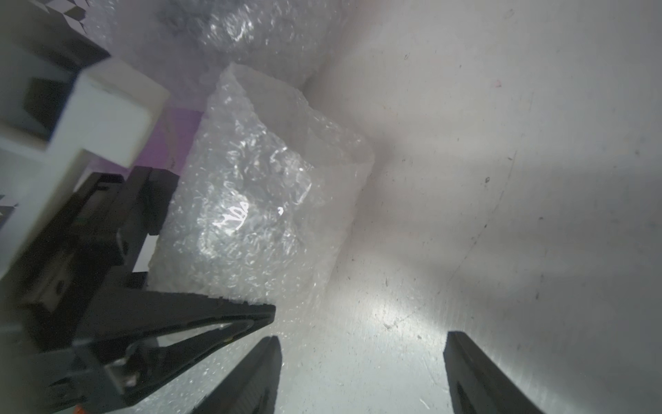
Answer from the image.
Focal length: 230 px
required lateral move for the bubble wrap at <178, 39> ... left
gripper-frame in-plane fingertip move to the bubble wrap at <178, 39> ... 0.10 m to the left, 0.11 m up
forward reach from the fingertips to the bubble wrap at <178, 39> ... 0.11 m
